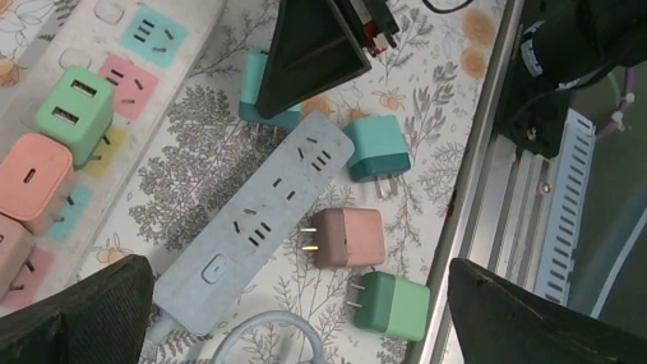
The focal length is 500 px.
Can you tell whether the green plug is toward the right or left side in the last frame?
left

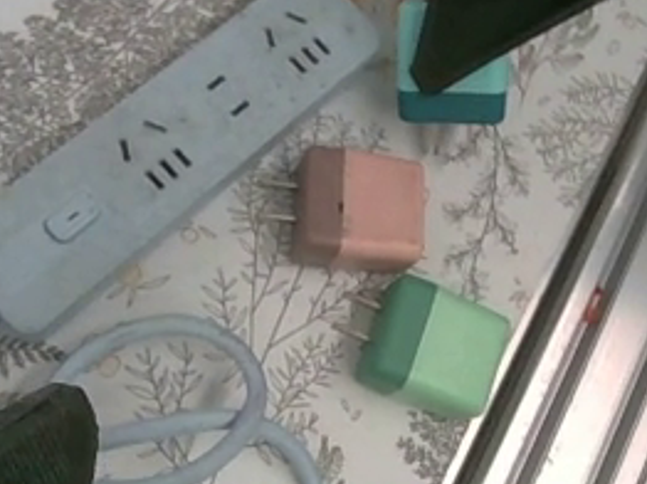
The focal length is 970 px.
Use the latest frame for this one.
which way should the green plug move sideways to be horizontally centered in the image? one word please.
left

